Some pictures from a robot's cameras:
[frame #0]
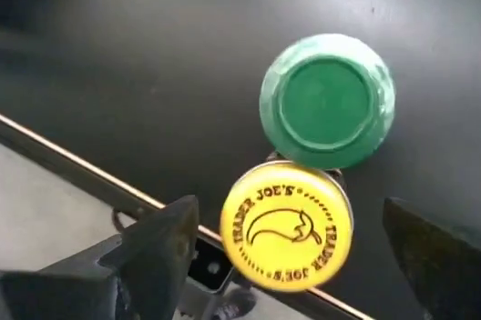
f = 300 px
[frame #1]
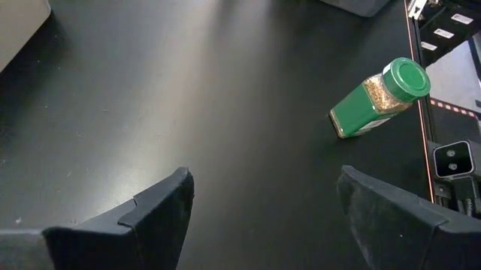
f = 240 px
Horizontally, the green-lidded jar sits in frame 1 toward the right.
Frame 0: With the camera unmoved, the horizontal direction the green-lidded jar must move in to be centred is left.
